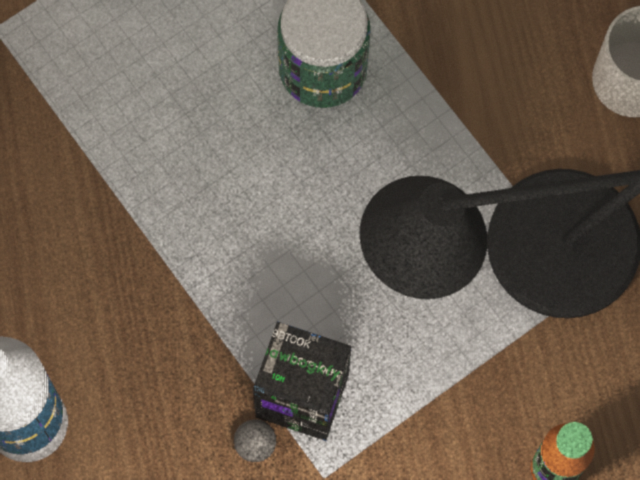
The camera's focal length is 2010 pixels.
The estimated depth of the spot at column 500, row 149 from the camera is 6.5 feet.
The bottle at column 563, row 453 is at a depth of 5.8 feet.
The range from the camera to the ball at column 255, row 440 is 6.1 feet.
The segment joining the box at column 301, row 381 and the spot at column 161, row 250 has a length of 0.8 feet.
From where the picture was taken, the jar at column 323, row 50 is about 6.2 feet away.
The box at column 301, row 381 is at a depth of 5.9 feet.
